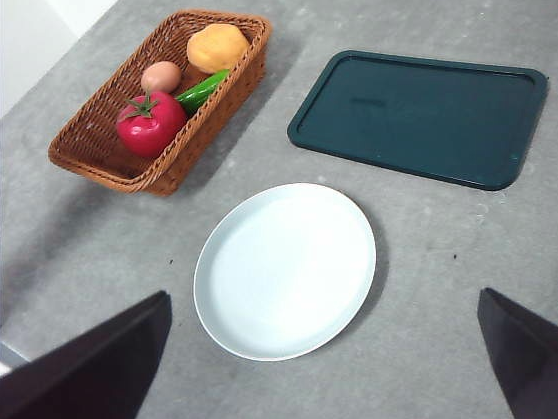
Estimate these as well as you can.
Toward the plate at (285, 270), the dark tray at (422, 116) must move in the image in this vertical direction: down.
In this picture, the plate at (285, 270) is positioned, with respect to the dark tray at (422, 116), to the left.
